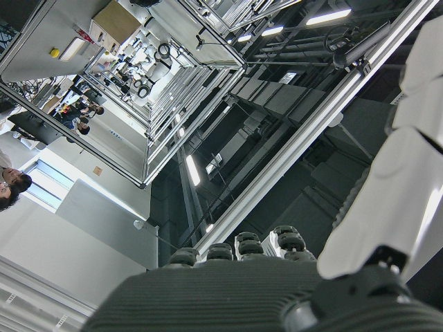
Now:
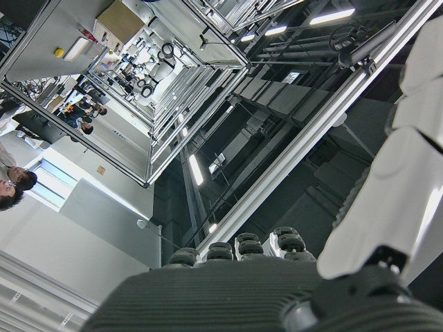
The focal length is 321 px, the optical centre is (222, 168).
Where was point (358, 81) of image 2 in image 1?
[353, 81]
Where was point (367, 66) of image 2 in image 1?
[361, 67]
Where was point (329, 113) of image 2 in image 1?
[324, 113]
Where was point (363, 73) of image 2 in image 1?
[358, 74]
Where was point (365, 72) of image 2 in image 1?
[359, 72]
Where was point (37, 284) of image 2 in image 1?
[31, 286]
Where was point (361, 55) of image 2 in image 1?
[356, 56]
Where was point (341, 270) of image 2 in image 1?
on the gripper
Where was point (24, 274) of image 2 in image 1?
[18, 276]
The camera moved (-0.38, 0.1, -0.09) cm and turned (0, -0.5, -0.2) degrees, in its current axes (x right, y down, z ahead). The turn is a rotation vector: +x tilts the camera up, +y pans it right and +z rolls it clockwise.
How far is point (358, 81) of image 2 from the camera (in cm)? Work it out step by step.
In image 1: (353, 81)
Lens distortion: small
With the camera's turn undone = (353, 81) rotated by (0, 0.5, 0.2) degrees = (357, 81)
Shift in x = 357 - 358 = -1 px, too small to triangulate
Depth by eye ≈ 64.6 cm
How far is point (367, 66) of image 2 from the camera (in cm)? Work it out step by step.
In image 1: (361, 67)
Lens distortion: small
With the camera's turn undone = (361, 67) rotated by (0, 0.5, 0.2) degrees = (365, 67)
Shift in x = 365 - 367 = -2 px, too small to triangulate
Depth by eye ≈ 62.4 cm
